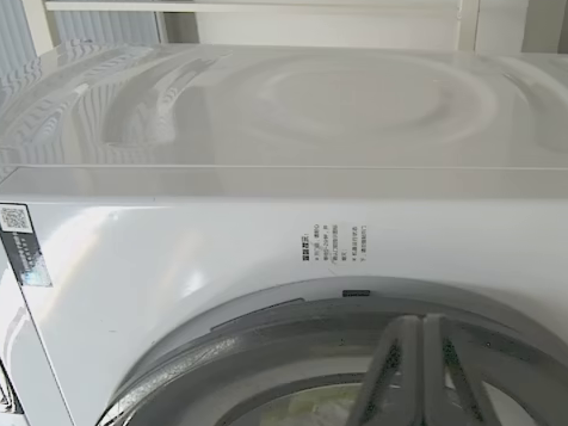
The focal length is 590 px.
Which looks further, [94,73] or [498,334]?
[94,73]

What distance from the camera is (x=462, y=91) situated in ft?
1.816

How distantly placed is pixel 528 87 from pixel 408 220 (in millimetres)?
279

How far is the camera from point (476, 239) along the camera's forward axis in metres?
0.374

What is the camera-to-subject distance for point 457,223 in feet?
1.215

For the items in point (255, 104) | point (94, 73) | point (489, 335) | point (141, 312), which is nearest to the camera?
point (489, 335)

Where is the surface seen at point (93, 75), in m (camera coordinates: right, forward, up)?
(-0.188, 0.641, 0.138)

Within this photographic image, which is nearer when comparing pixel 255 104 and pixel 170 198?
pixel 170 198

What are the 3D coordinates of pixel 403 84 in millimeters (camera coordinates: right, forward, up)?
(120, 579, 129)

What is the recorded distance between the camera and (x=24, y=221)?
419 mm

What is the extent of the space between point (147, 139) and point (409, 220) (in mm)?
227

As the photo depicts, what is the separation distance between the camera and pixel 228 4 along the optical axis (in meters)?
1.134

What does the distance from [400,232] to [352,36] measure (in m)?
0.837

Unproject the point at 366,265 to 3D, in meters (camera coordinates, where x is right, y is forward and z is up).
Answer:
(0.057, 0.394, -0.036)

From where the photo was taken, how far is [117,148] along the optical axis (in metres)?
0.475

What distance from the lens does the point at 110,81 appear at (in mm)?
625

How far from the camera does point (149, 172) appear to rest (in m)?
0.437

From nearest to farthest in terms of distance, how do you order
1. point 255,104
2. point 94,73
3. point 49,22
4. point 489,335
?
point 489,335 → point 255,104 → point 94,73 → point 49,22

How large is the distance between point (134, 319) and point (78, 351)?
5.9 centimetres

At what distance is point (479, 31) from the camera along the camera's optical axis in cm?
111.9

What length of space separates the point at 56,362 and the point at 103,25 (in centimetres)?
85.3

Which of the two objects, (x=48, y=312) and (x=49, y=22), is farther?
(x=49, y=22)

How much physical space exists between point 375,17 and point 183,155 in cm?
78.5
